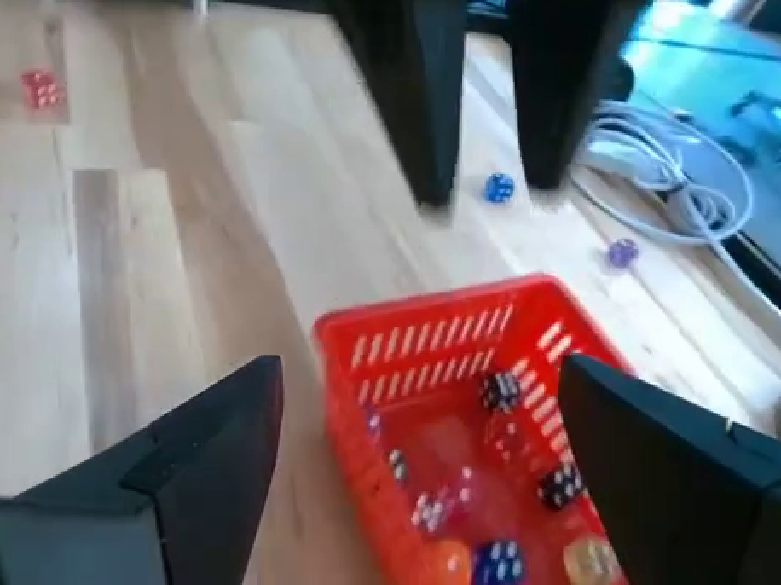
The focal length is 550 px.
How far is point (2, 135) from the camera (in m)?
0.279
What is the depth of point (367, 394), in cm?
22.0
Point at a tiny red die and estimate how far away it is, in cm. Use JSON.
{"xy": [38, 81], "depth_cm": 31.6}
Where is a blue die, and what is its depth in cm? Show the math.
Position in the image: (497, 561)
Edges: (474, 563), (522, 563)
Size in pixels = 522 - 474 = 48 px
Real size ≈ 1.7 cm
Depth = focal length × real size / size in pixels = 550 × 1.7 / 48 = 19.5 cm
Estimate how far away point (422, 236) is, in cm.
31.9
